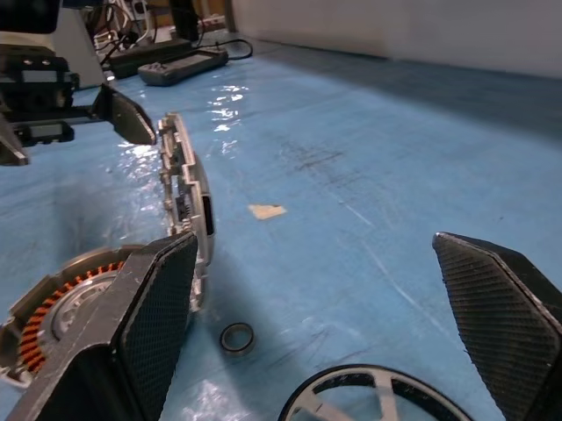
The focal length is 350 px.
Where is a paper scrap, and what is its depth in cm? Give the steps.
Location: (268, 211)
Opposite edges: (251, 212), (285, 212)
Span in pixels = 285 - 251 = 34 px
Real span ~ 2.9 cm
Distance from the camera = focal length * real span / span in pixels = 350 * 2.9 / 34 = 29.9 cm
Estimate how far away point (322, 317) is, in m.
0.200
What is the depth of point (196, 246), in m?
0.098
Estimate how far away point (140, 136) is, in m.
0.231
